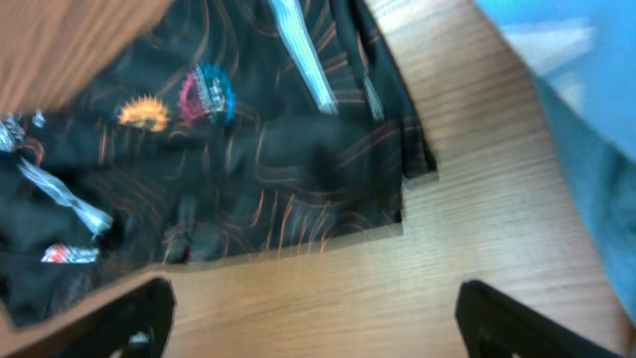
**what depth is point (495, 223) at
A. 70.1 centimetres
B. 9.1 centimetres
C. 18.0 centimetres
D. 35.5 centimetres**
C

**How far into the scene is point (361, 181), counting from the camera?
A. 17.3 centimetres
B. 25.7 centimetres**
A

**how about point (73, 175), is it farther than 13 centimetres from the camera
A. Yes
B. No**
A

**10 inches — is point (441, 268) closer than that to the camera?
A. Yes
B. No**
A

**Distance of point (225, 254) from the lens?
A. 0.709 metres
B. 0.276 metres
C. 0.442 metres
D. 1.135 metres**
B

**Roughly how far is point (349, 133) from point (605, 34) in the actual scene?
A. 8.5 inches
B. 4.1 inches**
B

